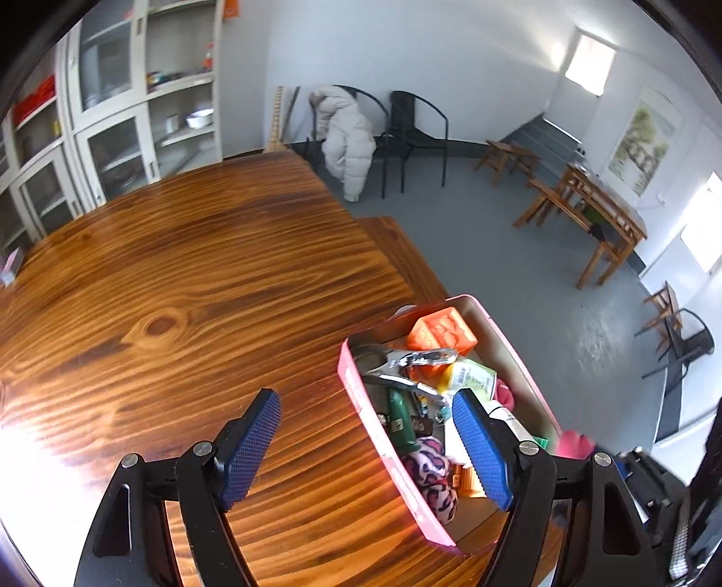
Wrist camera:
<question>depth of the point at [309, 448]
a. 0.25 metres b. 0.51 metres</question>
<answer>a. 0.25 metres</answer>
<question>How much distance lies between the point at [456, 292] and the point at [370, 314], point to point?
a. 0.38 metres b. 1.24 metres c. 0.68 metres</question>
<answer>b. 1.24 metres</answer>
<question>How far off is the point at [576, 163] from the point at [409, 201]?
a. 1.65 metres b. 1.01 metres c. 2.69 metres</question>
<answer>a. 1.65 metres</answer>
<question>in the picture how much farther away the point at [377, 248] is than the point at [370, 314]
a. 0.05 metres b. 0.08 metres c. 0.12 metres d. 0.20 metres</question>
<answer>b. 0.08 metres</answer>
